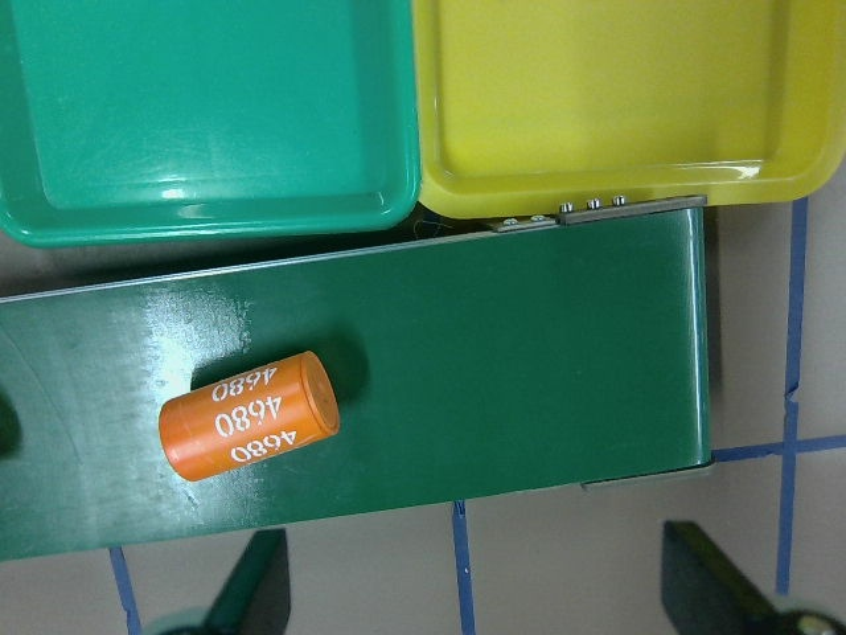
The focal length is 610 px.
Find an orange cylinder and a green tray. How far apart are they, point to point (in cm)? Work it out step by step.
Orange cylinder: pixel (269, 410), depth ≈ 30.6 cm
Green tray: pixel (183, 118), depth ≈ 36.7 cm
Gap in the image plane ≈ 17.8 cm
Depth gap = 36.7 - 30.6 = 6.1 cm
Distance = √(gap in the image plane² + depth gap²) = √(17.8² + 6.1²) = 18.8 cm
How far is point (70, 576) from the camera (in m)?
0.439
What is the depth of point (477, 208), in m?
0.359
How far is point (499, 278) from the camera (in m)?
0.331
